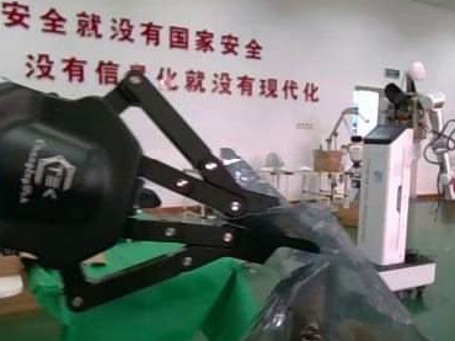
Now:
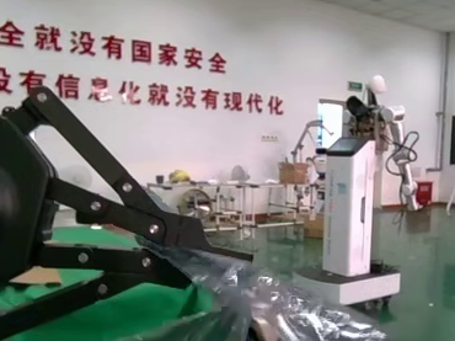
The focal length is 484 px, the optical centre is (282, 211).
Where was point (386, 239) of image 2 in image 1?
[421, 229]
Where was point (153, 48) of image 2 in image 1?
[190, 35]
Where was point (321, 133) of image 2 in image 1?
[356, 121]
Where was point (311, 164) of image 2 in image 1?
[346, 152]
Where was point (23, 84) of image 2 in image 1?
[66, 70]
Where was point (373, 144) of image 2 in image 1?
[411, 132]
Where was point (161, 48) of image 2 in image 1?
[198, 34]
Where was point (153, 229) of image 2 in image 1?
[234, 206]
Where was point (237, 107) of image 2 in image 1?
[273, 94]
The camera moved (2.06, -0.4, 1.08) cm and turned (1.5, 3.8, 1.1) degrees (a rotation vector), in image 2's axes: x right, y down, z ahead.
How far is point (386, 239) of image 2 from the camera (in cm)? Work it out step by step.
Match in image 1: (421, 229)
Lens distortion: small
Without the rotation = (421, 229) rotated by (-1.5, -3.8, -1.1) degrees = (387, 239)
Shift in x = 387 − 386 = 1 px, too small to triangulate
Estimated depth ≈ 554.7 cm
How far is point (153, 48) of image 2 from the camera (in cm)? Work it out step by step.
Match in image 1: (190, 35)
Lens distortion: small
Without the rotation = (190, 35) rotated by (-1.5, -3.8, -1.1) degrees = (154, 49)
Shift in x = 154 − 153 = 1 px, too small to triangulate
Estimated depth ≈ 538.0 cm
